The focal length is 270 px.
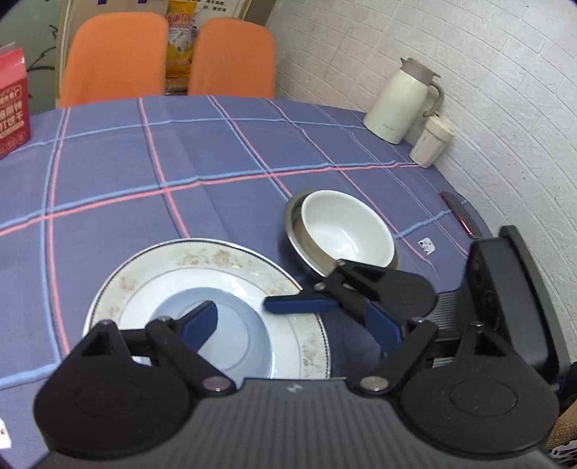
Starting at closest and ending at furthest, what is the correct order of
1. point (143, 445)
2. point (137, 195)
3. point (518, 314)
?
point (143, 445), point (518, 314), point (137, 195)

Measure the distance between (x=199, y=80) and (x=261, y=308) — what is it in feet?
2.97

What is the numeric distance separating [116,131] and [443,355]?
456mm

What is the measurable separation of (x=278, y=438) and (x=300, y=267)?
0.25 meters

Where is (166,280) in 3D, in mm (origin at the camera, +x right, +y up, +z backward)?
(-104, -32, -192)

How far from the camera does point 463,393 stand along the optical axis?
4.7cm

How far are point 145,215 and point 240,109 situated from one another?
0.34 metres

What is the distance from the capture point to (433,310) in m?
0.16

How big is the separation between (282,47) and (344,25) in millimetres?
396

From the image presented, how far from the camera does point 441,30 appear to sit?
0.54 meters

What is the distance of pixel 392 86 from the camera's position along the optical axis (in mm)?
616

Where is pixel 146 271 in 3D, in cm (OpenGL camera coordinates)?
(-11.6, -2.4, -18.3)

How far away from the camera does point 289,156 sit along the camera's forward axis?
1.428 feet

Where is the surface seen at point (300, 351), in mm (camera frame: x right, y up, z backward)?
(2, -87, -197)

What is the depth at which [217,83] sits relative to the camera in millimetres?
837

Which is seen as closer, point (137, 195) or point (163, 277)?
point (163, 277)

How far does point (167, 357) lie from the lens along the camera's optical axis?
67 millimetres

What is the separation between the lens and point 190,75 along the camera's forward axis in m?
0.77

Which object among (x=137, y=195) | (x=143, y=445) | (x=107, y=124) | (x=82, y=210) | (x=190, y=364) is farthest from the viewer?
(x=107, y=124)

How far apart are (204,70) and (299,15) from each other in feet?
1.92

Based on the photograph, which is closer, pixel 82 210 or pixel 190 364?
pixel 190 364

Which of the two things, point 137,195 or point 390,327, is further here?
point 137,195

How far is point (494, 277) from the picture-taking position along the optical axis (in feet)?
0.35
